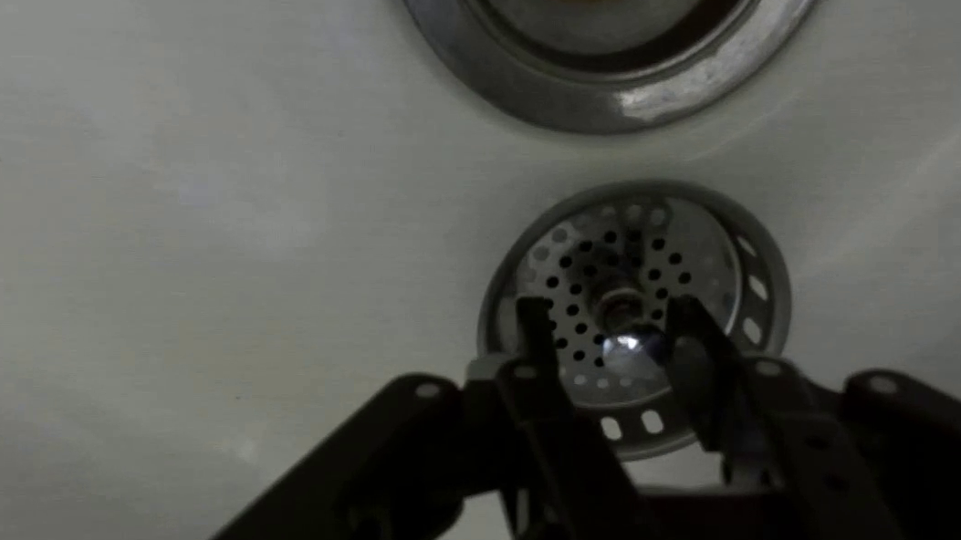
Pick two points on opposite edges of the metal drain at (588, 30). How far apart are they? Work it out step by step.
Actual span ~ 9.8 cm
Endpoints: (419, 30), (797, 30)
Span in pixels = 797 - 419 = 378 px
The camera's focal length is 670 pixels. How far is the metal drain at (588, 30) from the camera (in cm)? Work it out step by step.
Distance from the camera = focal length * actual span / span in pixels = 670 * 9.8 / 378 = 17.4 cm
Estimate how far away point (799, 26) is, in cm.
17.4
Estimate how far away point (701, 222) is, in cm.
18.0
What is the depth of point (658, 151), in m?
0.189
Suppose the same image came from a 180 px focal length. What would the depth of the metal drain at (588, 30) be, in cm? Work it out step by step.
Distance from the camera = focal length * actual span / span in pixels = 180 * 9.8 / 378 = 4.7 cm
